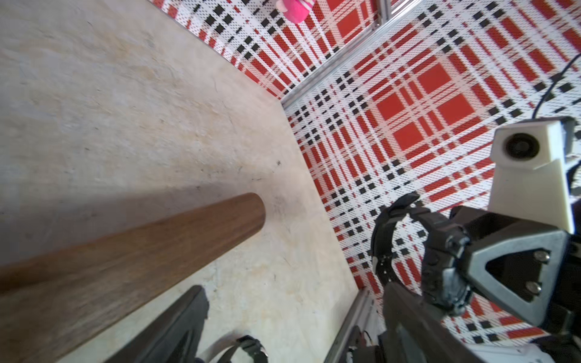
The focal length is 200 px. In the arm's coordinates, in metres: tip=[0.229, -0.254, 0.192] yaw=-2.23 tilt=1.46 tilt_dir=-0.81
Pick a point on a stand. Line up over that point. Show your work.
Stand: pixel (132, 248)
Spot straight below the gripper: below the image
Gap right in the image: about -0.053 m
Gap up in the image: about 0.032 m
Image right, in the arm's axes = (cos(yaw), sin(yaw)) = (cos(-2.23), sin(-2.23)) = (-0.612, -0.790)
Image up, in the arm's axes = (-sin(yaw), cos(yaw)) = (0.790, -0.612)
Move = gap right * image right + gap up * image up = -0.053 * (-0.612, -0.790) + 0.032 * (0.790, -0.612) = (0.058, 0.022) m
Goal = tip + move = (0.229, -0.254) + (0.058, 0.022) = (0.287, -0.232) m
Distance to move = sqrt(0.058^2 + 0.022^2) = 0.062 m
Lined up already (within 0.02 m)? 0.062 >= 0.02, so no
